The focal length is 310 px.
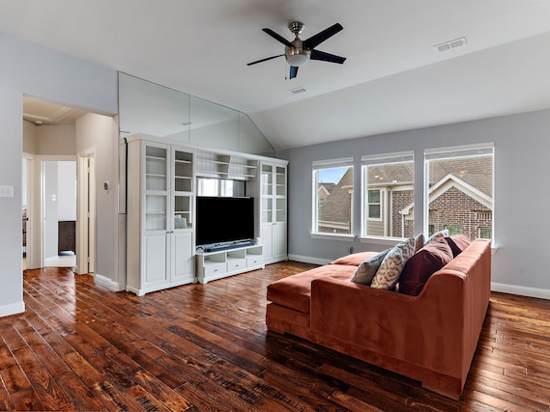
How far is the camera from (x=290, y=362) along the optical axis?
7.60ft

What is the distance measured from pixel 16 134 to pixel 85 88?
0.93 m

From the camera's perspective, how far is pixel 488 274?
359cm

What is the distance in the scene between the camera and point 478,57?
138 inches

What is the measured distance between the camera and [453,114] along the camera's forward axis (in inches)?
176

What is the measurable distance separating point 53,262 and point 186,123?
3928 millimetres

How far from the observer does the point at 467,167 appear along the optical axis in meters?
4.60

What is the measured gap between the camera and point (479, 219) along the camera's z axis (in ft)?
14.8

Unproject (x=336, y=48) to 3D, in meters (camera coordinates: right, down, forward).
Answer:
(0.66, -1.69, 3.36)

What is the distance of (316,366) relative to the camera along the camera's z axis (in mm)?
2265

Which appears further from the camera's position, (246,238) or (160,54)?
(246,238)

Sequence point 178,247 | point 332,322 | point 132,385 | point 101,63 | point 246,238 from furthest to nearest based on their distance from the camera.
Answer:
point 246,238 > point 178,247 > point 101,63 > point 332,322 > point 132,385

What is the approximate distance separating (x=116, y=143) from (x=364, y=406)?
4.05 meters

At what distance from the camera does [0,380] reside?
2.00 metres

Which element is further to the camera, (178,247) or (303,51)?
(178,247)

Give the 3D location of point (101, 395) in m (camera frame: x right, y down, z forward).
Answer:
(-1.07, 1.16, 1.87)

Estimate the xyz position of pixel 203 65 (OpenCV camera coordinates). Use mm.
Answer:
(-878, -1723, 3773)

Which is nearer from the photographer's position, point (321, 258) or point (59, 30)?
point (59, 30)

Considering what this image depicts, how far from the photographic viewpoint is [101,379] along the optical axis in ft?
6.67

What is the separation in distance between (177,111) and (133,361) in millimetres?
3553

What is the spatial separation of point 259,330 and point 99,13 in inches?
126

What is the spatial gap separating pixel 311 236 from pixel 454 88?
338 centimetres

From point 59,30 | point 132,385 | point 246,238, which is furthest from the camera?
point 246,238
